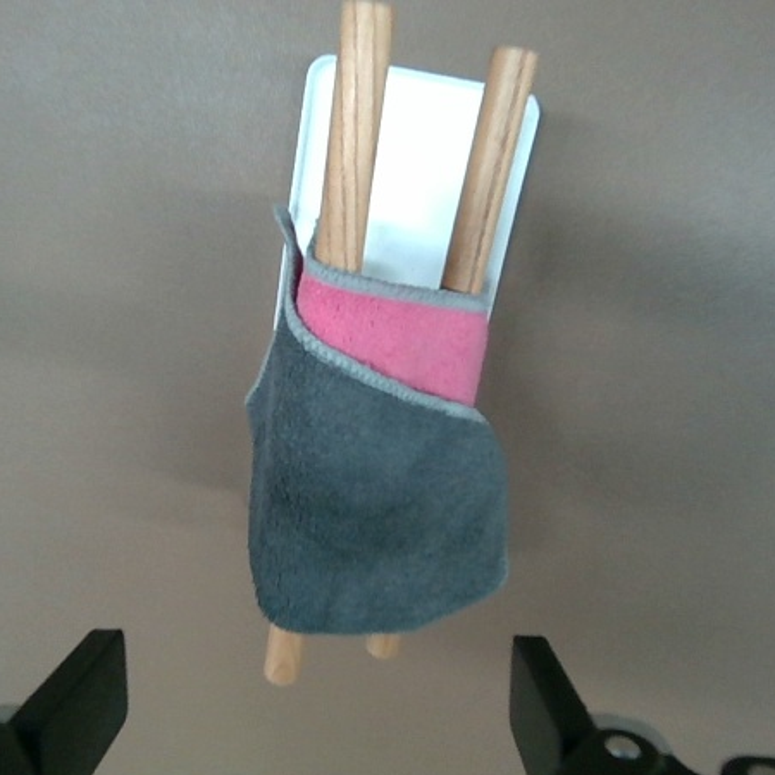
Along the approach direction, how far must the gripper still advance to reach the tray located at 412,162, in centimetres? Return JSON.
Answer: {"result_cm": 14.1}
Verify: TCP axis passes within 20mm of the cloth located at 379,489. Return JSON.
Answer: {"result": false}
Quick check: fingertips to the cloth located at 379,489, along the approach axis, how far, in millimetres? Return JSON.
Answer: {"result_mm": 73}
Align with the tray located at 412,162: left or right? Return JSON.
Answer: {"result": "right"}
